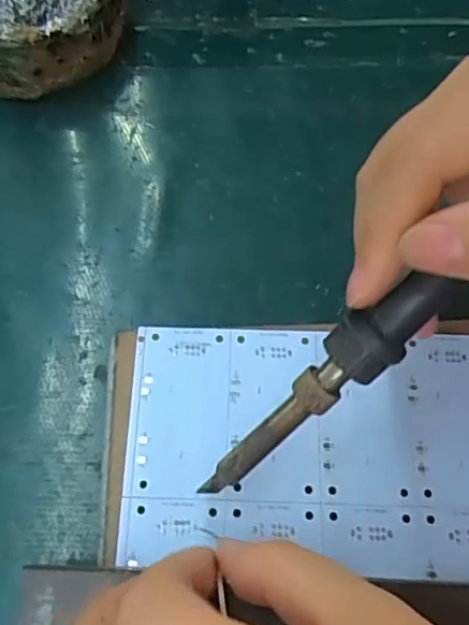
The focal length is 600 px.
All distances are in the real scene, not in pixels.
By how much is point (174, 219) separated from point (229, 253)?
0.03 meters

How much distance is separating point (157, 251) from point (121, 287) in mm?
22

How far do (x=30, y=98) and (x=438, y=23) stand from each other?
21.3cm

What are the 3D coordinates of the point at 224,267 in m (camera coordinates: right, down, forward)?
(-0.004, -0.020, 0.264)

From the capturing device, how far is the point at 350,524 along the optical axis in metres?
0.21

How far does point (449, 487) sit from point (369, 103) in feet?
0.58

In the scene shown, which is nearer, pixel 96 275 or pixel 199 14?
pixel 96 275

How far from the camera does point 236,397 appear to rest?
0.732 feet

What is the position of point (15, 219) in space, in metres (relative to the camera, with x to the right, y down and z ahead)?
(-0.099, -0.042, 0.269)

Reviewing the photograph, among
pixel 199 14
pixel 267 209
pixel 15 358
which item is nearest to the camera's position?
pixel 15 358

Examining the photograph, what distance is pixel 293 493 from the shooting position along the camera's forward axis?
0.697 ft

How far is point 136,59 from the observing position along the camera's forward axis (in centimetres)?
29.8

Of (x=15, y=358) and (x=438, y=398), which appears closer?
(x=438, y=398)

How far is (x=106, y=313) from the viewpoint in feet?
0.84

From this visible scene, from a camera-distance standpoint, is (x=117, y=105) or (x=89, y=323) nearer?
(x=89, y=323)

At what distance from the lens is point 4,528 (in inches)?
8.93

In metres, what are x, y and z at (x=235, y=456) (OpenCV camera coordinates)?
(0.000, 0.044, 0.192)

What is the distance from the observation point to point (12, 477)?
233mm

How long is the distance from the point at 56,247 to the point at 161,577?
160 millimetres

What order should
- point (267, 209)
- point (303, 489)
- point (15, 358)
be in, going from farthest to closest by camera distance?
1. point (267, 209)
2. point (15, 358)
3. point (303, 489)

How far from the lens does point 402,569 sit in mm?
204

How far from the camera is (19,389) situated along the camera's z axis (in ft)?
0.79

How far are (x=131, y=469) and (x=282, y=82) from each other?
195 mm
